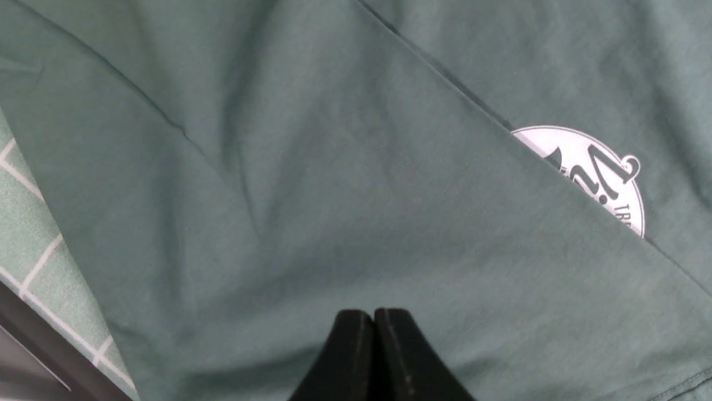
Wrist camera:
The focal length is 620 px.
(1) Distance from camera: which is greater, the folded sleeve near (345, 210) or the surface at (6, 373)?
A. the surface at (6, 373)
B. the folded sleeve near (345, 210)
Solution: A.
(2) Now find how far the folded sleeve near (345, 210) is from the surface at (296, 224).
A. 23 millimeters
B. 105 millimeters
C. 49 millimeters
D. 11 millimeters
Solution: A.
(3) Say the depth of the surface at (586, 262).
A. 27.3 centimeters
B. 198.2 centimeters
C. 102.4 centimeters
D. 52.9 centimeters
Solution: A.
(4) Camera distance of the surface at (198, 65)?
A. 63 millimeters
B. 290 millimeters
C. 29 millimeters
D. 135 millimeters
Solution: B.
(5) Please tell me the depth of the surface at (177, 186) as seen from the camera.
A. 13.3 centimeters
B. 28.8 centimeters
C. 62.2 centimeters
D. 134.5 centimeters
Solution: B.
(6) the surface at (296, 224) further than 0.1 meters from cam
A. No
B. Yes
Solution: B.
